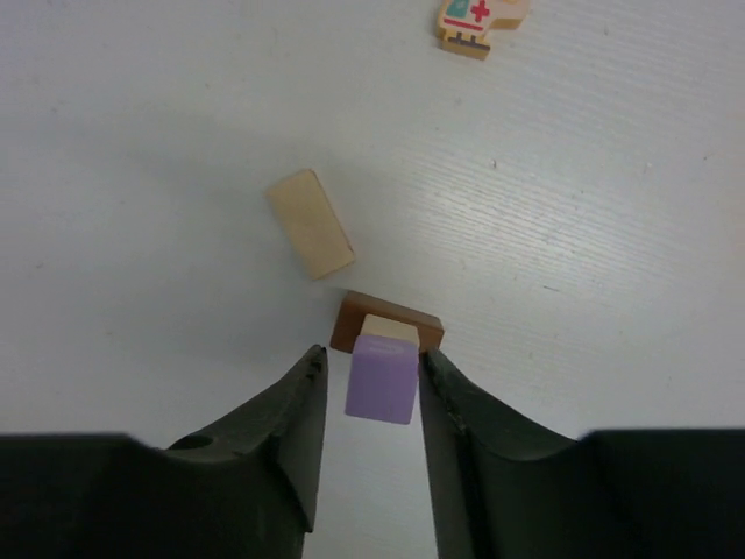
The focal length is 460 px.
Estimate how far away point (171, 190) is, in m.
0.28
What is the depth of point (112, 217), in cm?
27.9
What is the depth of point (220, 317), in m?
0.29
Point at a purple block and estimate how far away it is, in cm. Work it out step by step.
Location: (382, 379)
Opposite edges: (377, 419), (389, 339)
Size in the image = sqrt((389 - 377)^2 + (419 - 339)^2) = 81 px
Actual size: about 3.7 cm
Depth = focal length * actual size / size in the image = 460 * 3.7 / 81 = 21.0 cm
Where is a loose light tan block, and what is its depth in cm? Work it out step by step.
Location: (309, 224)
Opposite edges: (286, 177), (333, 271)
Size in the image = sqrt((333 - 286)^2 + (271 - 177)^2) = 105 px
Actual size: about 5.9 cm
Depth = focal length * actual size / size in the image = 460 * 5.9 / 105 = 25.8 cm
